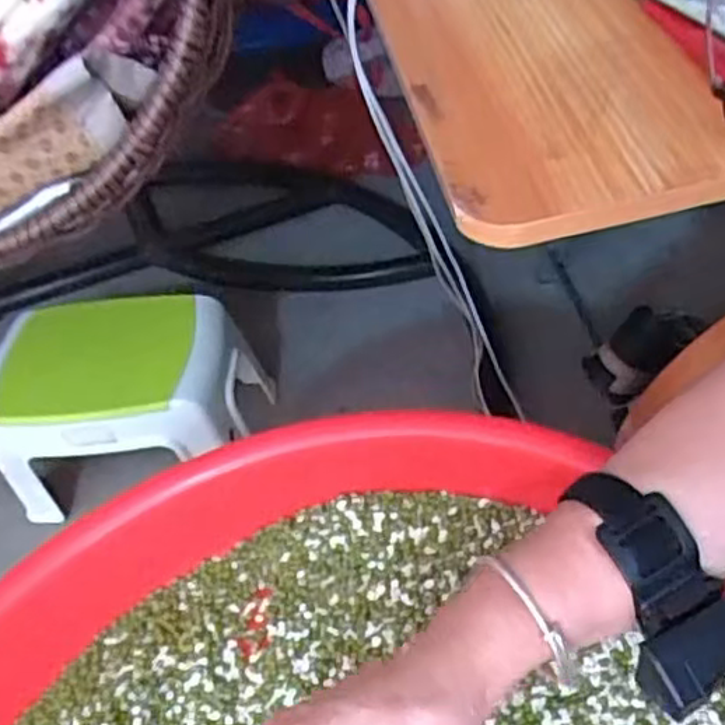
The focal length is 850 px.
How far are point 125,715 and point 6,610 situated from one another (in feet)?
0.318

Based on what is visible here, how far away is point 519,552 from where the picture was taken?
1.206 ft

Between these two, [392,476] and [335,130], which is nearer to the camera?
[392,476]

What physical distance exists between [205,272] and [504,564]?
1.238 m

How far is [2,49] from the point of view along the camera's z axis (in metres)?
0.652

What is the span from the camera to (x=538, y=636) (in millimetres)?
344

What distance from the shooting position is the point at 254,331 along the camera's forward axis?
4.965 feet

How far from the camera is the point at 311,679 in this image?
48.8 cm

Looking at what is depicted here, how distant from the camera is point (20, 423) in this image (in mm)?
1086

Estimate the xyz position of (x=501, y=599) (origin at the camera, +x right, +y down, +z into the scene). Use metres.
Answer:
(0.059, 0.100, 0.352)

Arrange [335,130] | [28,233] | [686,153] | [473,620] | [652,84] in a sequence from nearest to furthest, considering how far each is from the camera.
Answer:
[473,620] < [686,153] < [652,84] < [28,233] < [335,130]

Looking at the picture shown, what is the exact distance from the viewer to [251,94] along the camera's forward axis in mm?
1691

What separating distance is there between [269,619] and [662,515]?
266mm

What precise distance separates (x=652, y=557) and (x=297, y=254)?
122.5 cm

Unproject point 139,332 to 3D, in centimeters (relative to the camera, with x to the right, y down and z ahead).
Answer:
(-27.6, -3.7, 115.1)

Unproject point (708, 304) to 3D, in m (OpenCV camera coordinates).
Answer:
(0.443, -0.074, 1.038)

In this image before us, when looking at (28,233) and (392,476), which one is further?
(28,233)

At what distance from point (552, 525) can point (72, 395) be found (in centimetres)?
85.8

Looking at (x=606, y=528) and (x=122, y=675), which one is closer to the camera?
(x=606, y=528)

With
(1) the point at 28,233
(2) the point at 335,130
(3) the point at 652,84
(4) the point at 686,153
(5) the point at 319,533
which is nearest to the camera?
(4) the point at 686,153

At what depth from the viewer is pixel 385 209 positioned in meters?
1.591

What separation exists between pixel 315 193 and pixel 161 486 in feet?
3.663

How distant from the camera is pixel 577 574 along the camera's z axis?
354 mm
